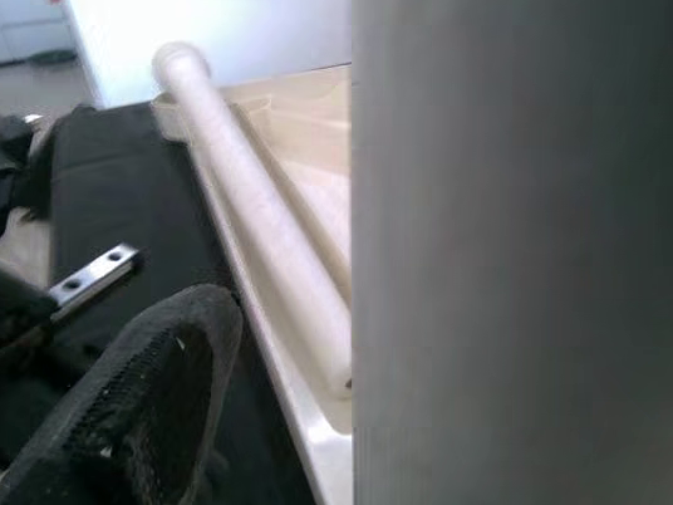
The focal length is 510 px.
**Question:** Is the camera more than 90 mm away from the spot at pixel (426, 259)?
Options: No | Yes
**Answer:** No

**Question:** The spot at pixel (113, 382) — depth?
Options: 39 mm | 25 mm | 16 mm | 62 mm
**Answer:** 62 mm

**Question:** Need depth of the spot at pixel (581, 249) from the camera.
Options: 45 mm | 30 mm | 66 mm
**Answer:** 45 mm

